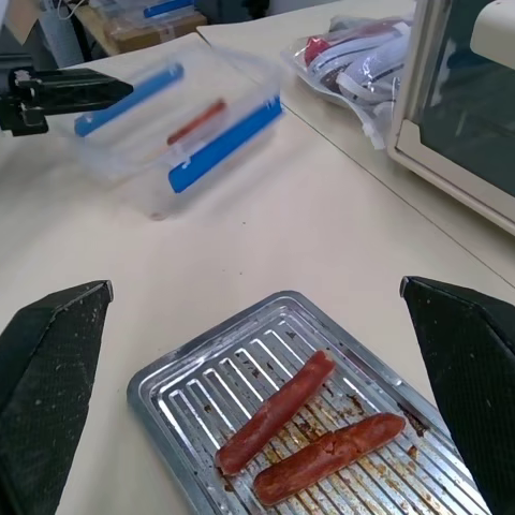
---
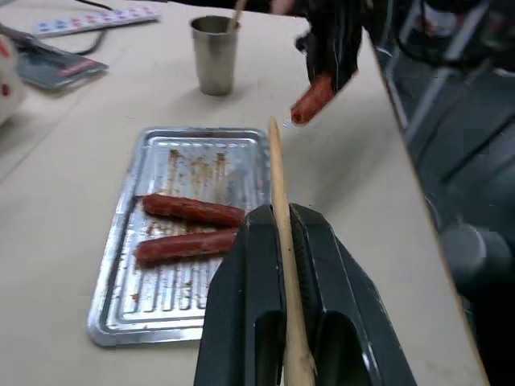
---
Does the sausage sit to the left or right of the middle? Left.
